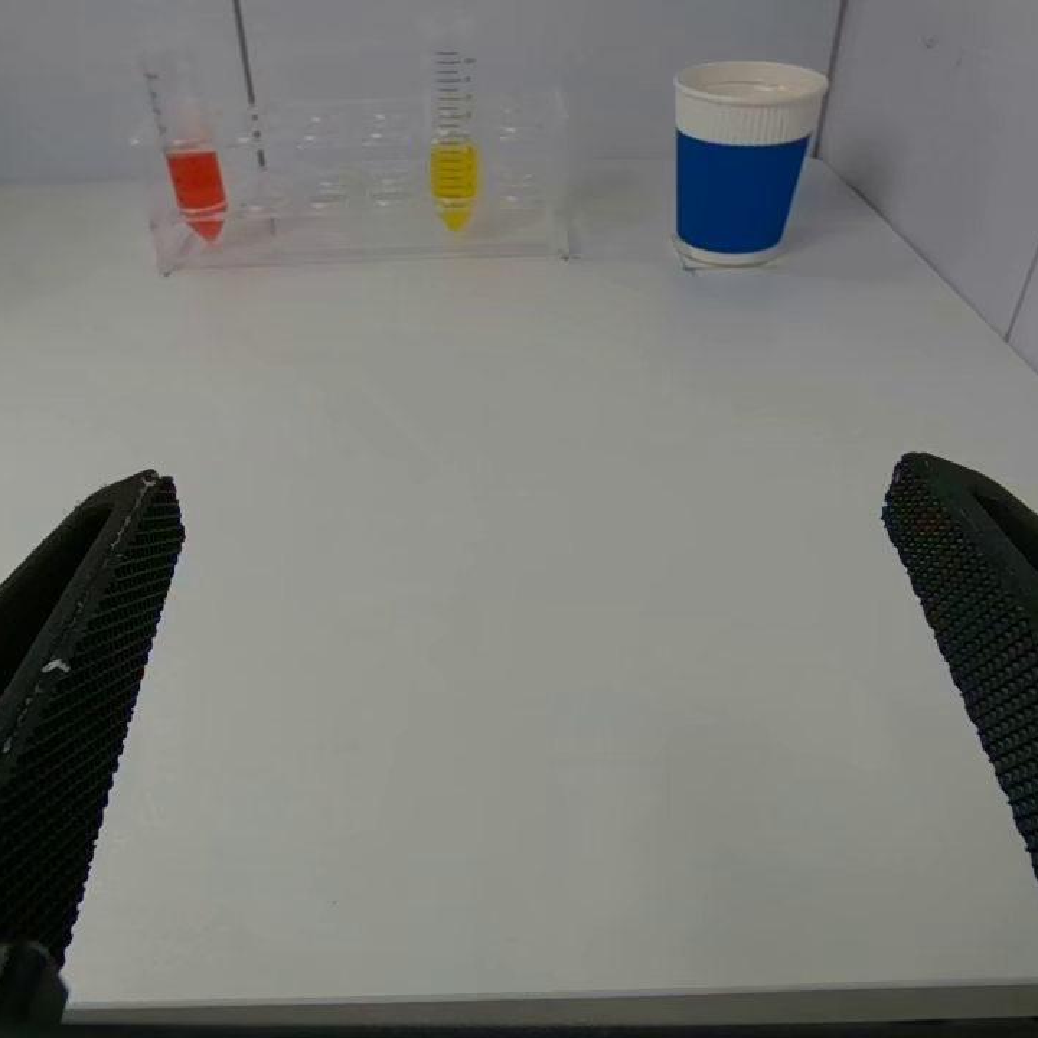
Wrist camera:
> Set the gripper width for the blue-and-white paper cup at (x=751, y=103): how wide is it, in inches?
I'd put it at 2.5in.
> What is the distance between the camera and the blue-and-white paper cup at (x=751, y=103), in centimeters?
Its depth is about 45.3cm.
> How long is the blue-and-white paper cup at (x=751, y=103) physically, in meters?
0.107m end to end.
